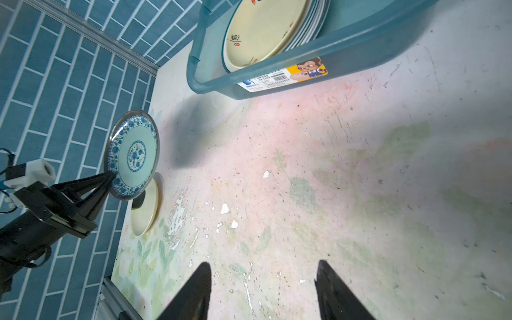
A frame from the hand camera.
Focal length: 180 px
Operator: L/R offset to the plastic bin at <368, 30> from the tips? (in m)
Robot: right by 0.085m
Operator: Which way, and how far, should the hand shift sideways to be centered on the pale yellow plate at <264, 23>? (in m)
Robot: right by 0.007m
Operator: State whether the teal floral plate at <132, 149> appears left or right of the gripper.
Robot: left
Operator: How far in front of the end effector tip, along its axis, is the plastic bin? (in m)
Robot: 0.108m
